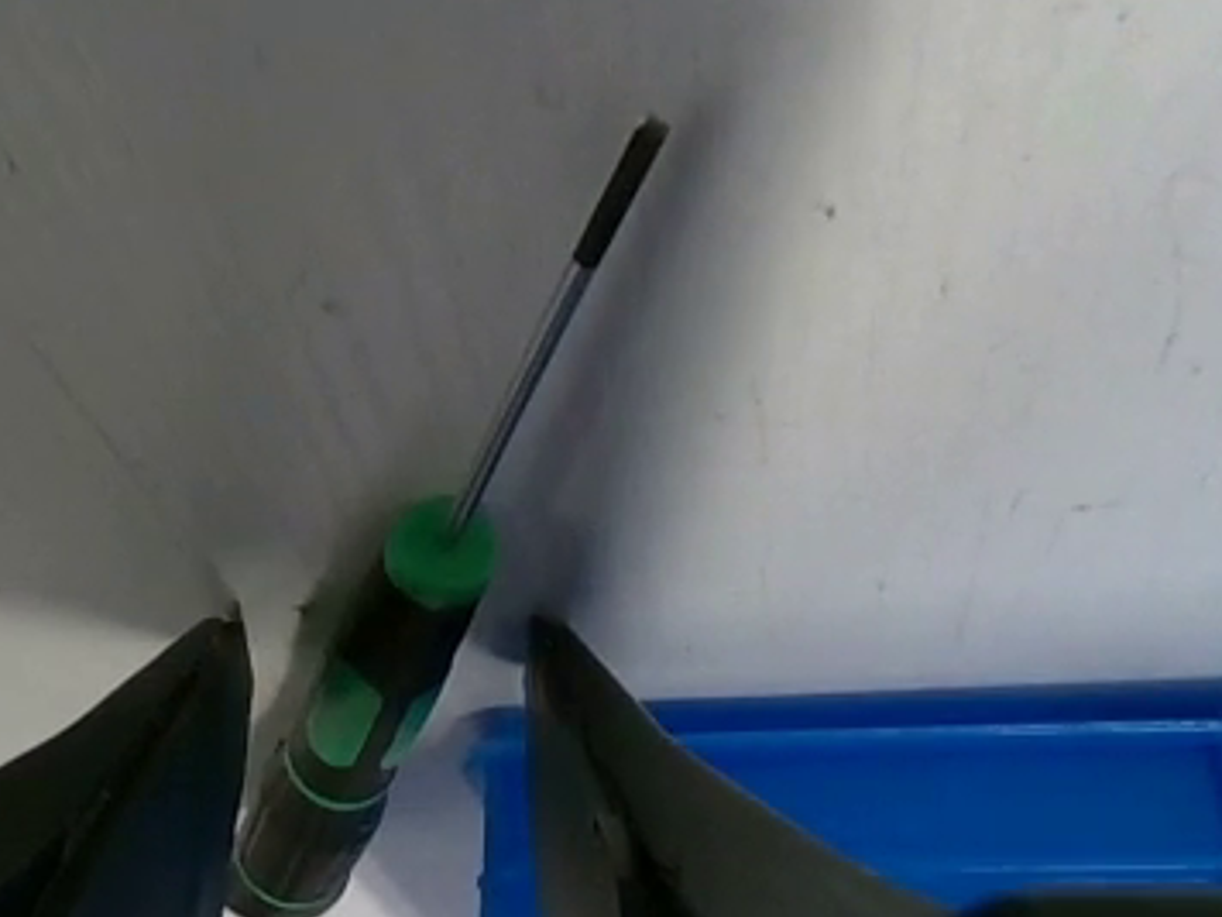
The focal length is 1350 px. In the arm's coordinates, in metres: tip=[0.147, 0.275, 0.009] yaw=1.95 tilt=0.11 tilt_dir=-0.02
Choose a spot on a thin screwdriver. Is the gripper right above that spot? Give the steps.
Thin screwdriver: at (355, 726)
Where the gripper would land: (382, 647)
Offset right in the image ~ -0.002 m
Offset up in the image ~ 0.003 m
Image right, in the arm's axes = (cos(yaw), sin(yaw)) = (cos(1.95), sin(1.95)) = (-0.370, 0.929)
Image up, in the arm's axes = (-sin(yaw), cos(yaw)) = (-0.929, -0.370)
Move = offset right * image right + offset up * image up = -0.002 * (-0.370, 0.929) + 0.003 * (-0.929, -0.370) = (-0.002, -0.003) m
New position = tip + move = (0.147, 0.275) + (-0.002, -0.003) = (0.145, 0.272) m
Length of the move = sqrt((-0.002)**2 + (-0.003)**2) = 0.004 m
Lined up (within 0.02 m)? 0.004 < 0.02, so yes
